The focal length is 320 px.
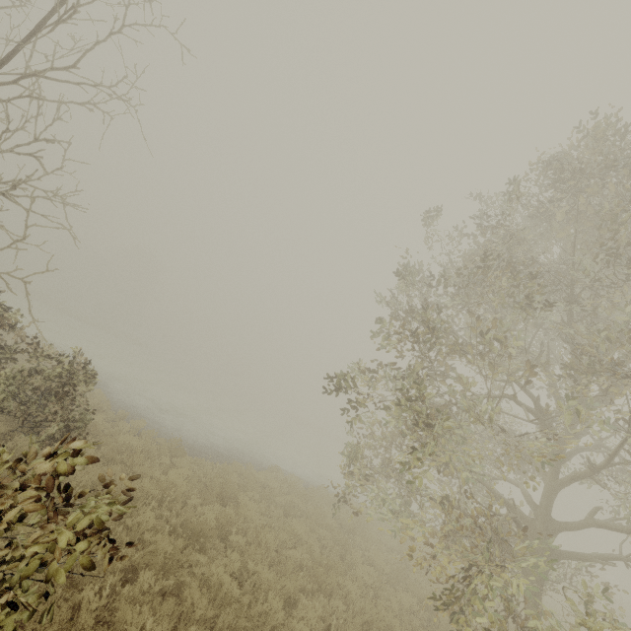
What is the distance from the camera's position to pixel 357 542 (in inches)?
444

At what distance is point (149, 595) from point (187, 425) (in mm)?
13460

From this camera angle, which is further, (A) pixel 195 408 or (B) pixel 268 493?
(A) pixel 195 408

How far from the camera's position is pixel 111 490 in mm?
2617

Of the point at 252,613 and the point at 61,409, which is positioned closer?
the point at 252,613

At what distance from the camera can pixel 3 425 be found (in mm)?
7152

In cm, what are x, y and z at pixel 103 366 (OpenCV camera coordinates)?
(-1518, 363, 2255)

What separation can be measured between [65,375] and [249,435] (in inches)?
739

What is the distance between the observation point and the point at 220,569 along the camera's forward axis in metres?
5.38

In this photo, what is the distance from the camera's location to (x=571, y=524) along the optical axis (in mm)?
7930

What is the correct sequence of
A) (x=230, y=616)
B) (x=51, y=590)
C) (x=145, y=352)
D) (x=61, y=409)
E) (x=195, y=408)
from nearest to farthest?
(x=51, y=590)
(x=230, y=616)
(x=61, y=409)
(x=195, y=408)
(x=145, y=352)

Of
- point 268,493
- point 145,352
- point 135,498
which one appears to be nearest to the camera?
point 135,498

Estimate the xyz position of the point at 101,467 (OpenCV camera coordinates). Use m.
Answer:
(-5.25, 3.73, 7.73)

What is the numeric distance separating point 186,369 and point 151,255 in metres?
24.3

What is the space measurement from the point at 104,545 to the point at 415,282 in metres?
8.30

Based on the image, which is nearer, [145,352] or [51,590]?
[51,590]

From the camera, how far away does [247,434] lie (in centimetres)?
2473

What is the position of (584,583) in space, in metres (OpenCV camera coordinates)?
(4.42, 4.41, 5.20)
